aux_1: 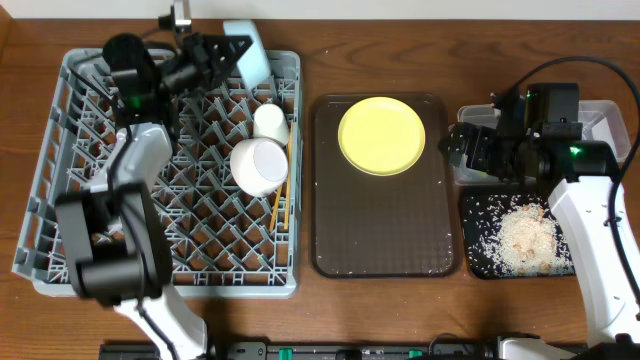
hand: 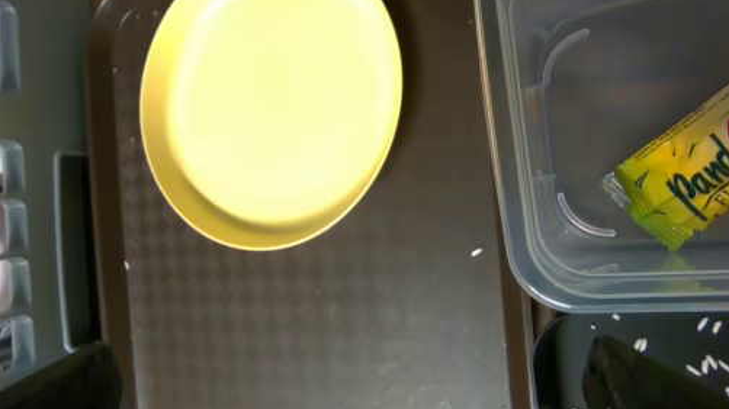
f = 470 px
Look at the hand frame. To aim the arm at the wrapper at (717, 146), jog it 15.6 centimeters right and 1.4 centimeters up.
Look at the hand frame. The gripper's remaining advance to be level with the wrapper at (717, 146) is 11.7 centimeters.
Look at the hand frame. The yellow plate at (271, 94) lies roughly 23.5 centimeters from the fingertips.
